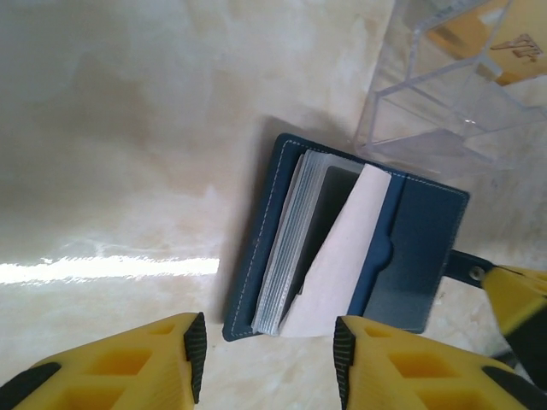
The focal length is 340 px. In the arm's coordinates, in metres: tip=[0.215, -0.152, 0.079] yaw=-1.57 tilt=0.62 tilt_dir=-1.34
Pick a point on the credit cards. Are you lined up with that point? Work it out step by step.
Credit cards: pixel (333, 195)
Spot straight below the gripper: (180, 244)
Offset right in the picture ≈ 0.067 m
Offset up in the picture ≈ 0.018 m
Picture right, in the arm's axes = (cos(yaw), sin(yaw)) = (cos(-1.57), sin(-1.57)) = (0.001, -1.000)
Picture up, in the arm's axes = (-sin(yaw), cos(yaw)) = (1.000, 0.001)
Move = offset right × picture right + offset up × picture up = 0.067 × (0.001, -1.000) + 0.018 × (1.000, 0.001) = (0.018, -0.067) m
Goal = tip + move = (0.215, -0.152) + (0.018, -0.067) = (0.233, -0.219) m
Length of the move = √(0.018² + (-0.067)²) = 0.069 m
Lined up (within 0.02 m)? 0.069 ≥ 0.02, so no
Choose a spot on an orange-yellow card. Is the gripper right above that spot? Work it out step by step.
Orange-yellow card: pixel (479, 34)
Spot straight below the gripper: (180, 244)
Offset right in the picture ≈ 0.146 m
Offset up in the picture ≈ 0.093 m
Picture right, in the arm's axes = (cos(yaw), sin(yaw)) = (cos(-1.57), sin(-1.57)) = (0.001, -1.000)
Picture up, in the arm's axes = (-sin(yaw), cos(yaw)) = (1.000, 0.001)
Move = offset right × picture right + offset up × picture up = 0.146 × (0.001, -1.000) + 0.093 × (1.000, 0.001) = (0.093, -0.146) m
Goal = tip + move = (0.215, -0.152) + (0.093, -0.146) = (0.308, -0.298) m
Length of the move = √(0.093² + (-0.146)²) = 0.173 m
Lined up (within 0.02 m)? 0.173 ≥ 0.02, so no
